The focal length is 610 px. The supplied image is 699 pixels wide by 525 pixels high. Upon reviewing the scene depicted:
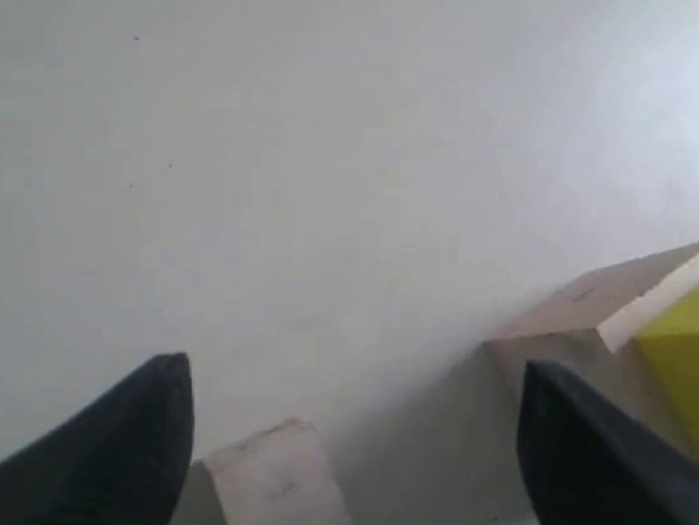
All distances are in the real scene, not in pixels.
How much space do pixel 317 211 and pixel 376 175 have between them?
36mm

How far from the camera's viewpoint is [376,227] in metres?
0.29

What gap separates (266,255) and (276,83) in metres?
0.09

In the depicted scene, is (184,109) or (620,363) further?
(184,109)

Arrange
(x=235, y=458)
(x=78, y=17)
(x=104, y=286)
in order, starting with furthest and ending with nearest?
(x=78, y=17) → (x=104, y=286) → (x=235, y=458)

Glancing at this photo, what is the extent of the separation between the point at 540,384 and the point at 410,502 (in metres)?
0.18

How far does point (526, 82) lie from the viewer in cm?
33.2

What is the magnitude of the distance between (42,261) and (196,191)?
66 millimetres

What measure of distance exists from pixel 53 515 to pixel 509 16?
13.36 inches

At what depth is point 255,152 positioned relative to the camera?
10.96 inches

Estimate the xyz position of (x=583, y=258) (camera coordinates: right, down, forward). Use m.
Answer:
(0.123, -0.002, 0.319)

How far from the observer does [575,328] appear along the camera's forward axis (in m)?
0.23

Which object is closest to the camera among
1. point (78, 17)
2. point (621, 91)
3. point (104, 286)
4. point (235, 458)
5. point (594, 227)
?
point (235, 458)

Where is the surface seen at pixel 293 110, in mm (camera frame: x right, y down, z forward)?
(-27, -72, 289)

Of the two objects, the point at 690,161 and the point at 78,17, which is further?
the point at 690,161

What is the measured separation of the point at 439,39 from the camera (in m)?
0.32

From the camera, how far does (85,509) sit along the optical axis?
0.08 meters

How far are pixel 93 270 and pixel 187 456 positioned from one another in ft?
0.50

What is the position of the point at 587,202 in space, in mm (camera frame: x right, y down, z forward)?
(128, -32, 327)

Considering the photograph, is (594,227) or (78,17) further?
(594,227)

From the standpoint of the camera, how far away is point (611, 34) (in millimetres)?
359

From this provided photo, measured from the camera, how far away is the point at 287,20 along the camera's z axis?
299 mm

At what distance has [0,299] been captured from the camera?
236 millimetres
